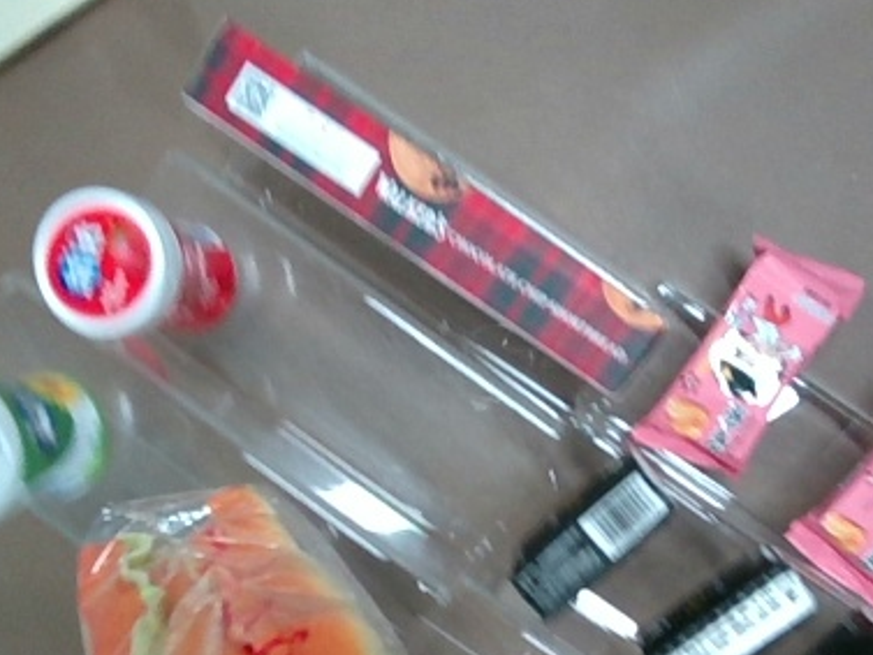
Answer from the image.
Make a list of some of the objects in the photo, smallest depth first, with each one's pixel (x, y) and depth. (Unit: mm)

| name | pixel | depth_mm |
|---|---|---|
| white plastic cup | [107, 262] | 346 |
| red plaid cookie box | [501, 260] | 390 |
| pink snack packet | [716, 413] | 432 |

